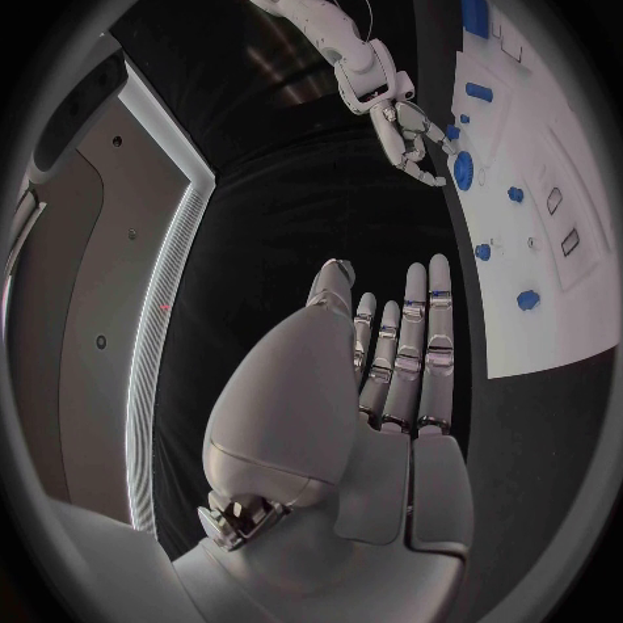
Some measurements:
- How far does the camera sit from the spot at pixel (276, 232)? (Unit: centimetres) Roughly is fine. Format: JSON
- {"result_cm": 86}
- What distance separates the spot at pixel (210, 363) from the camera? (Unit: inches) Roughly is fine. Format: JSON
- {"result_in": 32}
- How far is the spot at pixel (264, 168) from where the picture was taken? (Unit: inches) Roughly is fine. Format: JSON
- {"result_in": 44}
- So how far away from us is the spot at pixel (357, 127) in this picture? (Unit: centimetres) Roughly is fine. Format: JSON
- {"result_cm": 90}
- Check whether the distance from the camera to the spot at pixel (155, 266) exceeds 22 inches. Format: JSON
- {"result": true}
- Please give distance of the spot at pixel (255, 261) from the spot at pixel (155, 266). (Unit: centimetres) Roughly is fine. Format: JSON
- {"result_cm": 88}
